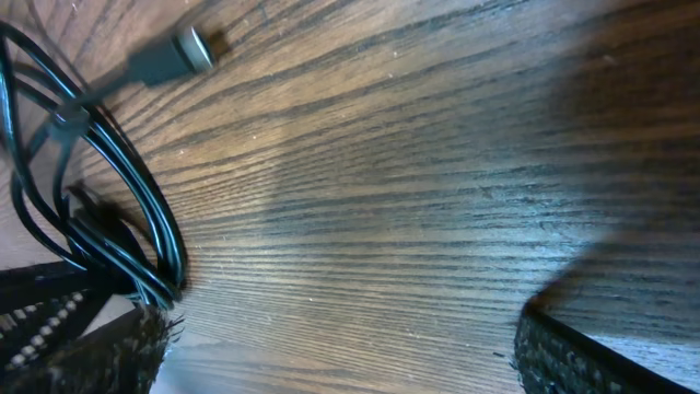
In the eye-in-hand camera, how far vertically is the plug at pixel (x=175, y=55) from the gripper's approach line in mm?
Answer:
66 millimetres up
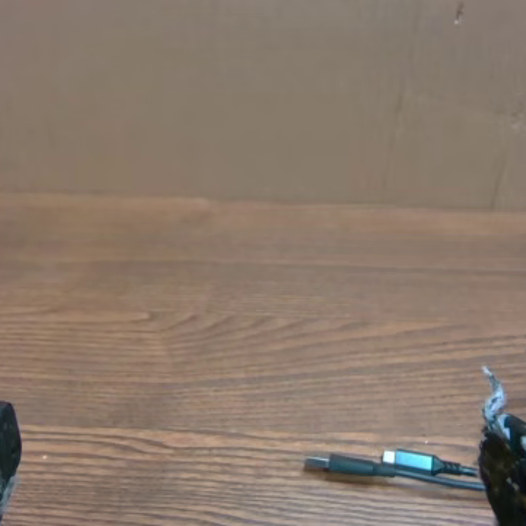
In the eye-in-hand camera, how far vertically is the silver-tipped plug at pixel (x=344, y=466) from the gripper's approach line in mm?
Answer:
154 millimetres down
